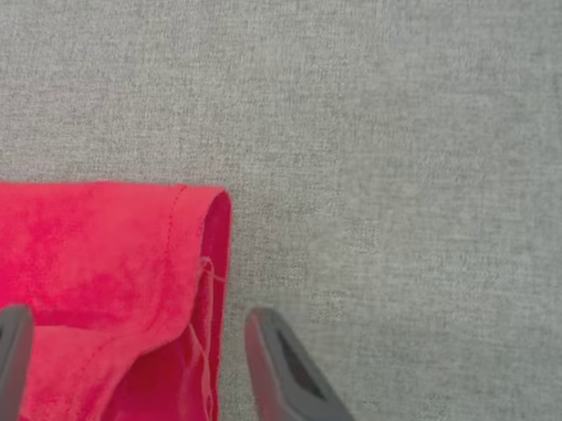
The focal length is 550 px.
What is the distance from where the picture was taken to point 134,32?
0.741 feet

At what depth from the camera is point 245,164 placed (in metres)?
0.208

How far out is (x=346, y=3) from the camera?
0.756ft

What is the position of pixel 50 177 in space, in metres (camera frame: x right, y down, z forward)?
(-0.090, -0.014, 0.205)

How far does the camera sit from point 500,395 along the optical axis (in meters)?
0.189

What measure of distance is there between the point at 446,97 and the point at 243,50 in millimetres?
76

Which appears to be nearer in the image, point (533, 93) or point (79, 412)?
point (79, 412)

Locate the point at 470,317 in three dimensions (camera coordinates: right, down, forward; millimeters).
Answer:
(58, 34, 196)

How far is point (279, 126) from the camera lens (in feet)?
0.699

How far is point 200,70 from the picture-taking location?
22.0 cm

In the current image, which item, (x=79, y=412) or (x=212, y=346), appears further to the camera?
(x=212, y=346)

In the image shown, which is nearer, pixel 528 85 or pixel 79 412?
pixel 79 412

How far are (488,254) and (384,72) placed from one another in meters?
0.074

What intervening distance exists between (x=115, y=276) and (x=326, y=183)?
0.083 metres

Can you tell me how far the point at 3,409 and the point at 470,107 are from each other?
7.45 inches

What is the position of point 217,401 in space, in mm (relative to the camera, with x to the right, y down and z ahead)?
(-21, 64, 184)

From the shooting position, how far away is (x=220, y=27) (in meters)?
0.227

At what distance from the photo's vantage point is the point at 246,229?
0.661 feet

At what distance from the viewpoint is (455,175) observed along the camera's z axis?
0.209 m

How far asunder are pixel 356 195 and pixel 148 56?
0.099 meters
